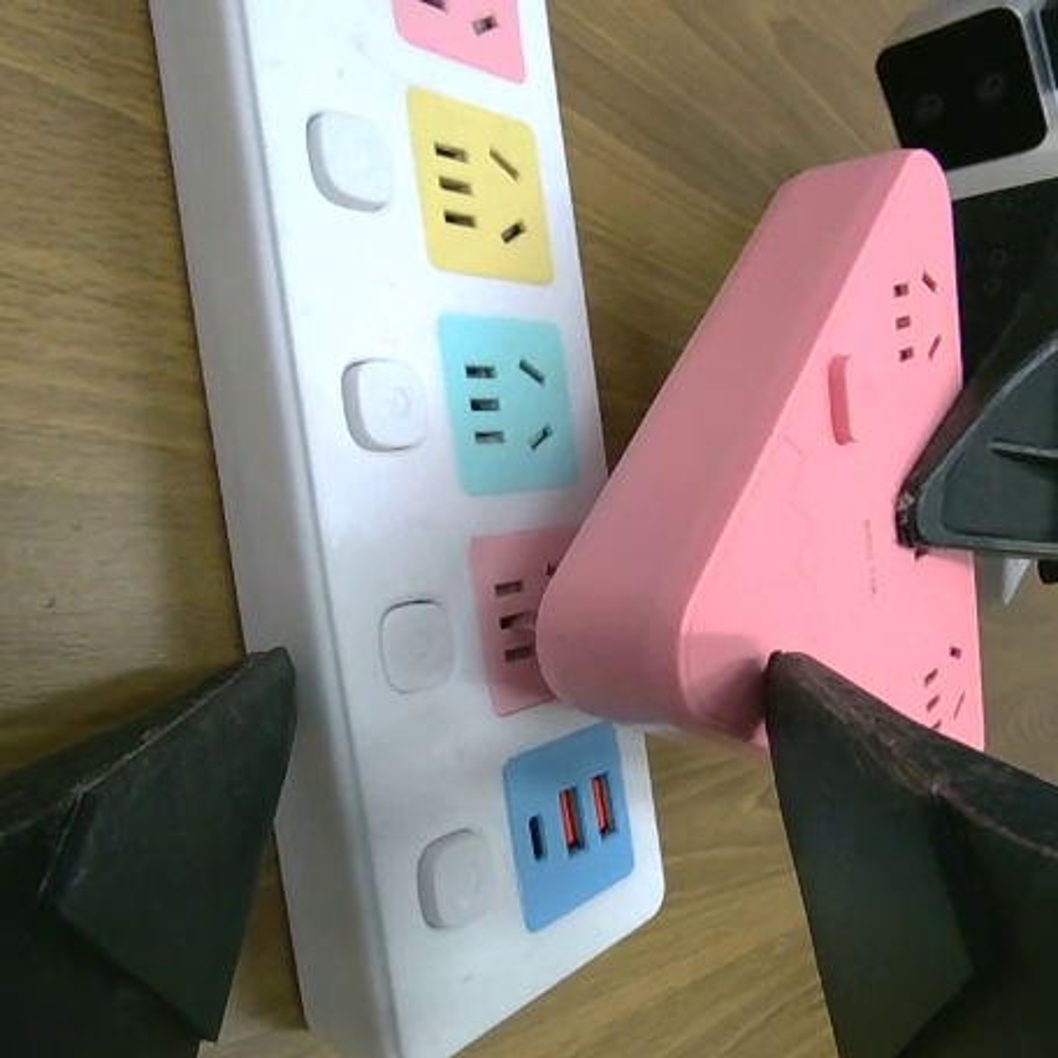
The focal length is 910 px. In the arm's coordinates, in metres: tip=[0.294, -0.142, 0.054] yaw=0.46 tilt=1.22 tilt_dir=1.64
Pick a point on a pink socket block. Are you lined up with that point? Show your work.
Pink socket block: at (476, 33)
Where the gripper would land, going straight down: (527, 668)
Offset right in the picture ≈ -0.001 m
Offset up in the picture ≈ 0.126 m
Picture right, in the arm's axes = (cos(yaw), sin(yaw)) = (cos(0.46), sin(0.46)) = (0.896, 0.444)
Picture up, in the arm's axes = (-sin(yaw), cos(yaw)) = (-0.444, 0.896)
Move = offset right · picture right + offset up · picture up = -0.001 · (0.896, 0.444) + 0.126 · (-0.444, 0.896) = (-0.057, 0.112) m
Target = tip + move = (0.294, -0.142) + (-0.057, 0.112) = (0.237, -0.030) m
Length of the move = √((-0.057)² + 0.112²) = 0.126 m
Lined up (within 0.02 m)? 0.126 ≥ 0.02, so no
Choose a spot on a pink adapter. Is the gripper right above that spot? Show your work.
Pink adapter: at (734, 544)
Where the gripper would land, going straight down: (527, 668)
Offset right in the picture ≈ 0.017 m
Offset up in the picture ≈ 0.019 m
Picture right, in the arm's axes = (cos(yaw), sin(yaw)) = (cos(0.46), sin(0.46)) = (0.896, 0.444)
Picture up, in the arm's axes = (-sin(yaw), cos(yaw)) = (-0.444, 0.896)
Move = offset right · picture right + offset up · picture up = 0.017 · (0.896, 0.444) + 0.019 · (-0.444, 0.896) = (0.007, 0.025) m
Target = tip + move = (0.294, -0.142) + (0.007, 0.025) = (0.301, -0.117) m
Length of the move = √(0.007² + 0.025²) = 0.026 m
Lined up (within 0.02 m)? 0.026 ≥ 0.02, so no
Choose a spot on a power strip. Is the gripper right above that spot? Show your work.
Power strip: at (367, 145)
Where the gripper would land, going straight down: (527, 668)
Offset right in the picture ≈ -0.025 m
Offset up in the picture ≈ 0.089 m
Picture right, in the arm's axes = (cos(yaw), sin(yaw)) = (cos(0.46), sin(0.46)) = (0.896, 0.444)
Picture up, in the arm's axes = (-sin(yaw), cos(yaw)) = (-0.444, 0.896)
Move = offset right · picture right + offset up · picture up = -0.025 · (0.896, 0.444) + 0.089 · (-0.444, 0.896) = (-0.062, 0.069) m
Target = tip + move = (0.294, -0.142) + (-0.062, 0.069) = (0.232, -0.073) m
Length of the move = √((-0.062)² + 0.069²) = 0.093 m
Lined up (within 0.02 m)? 0.093 ≥ 0.02, so no
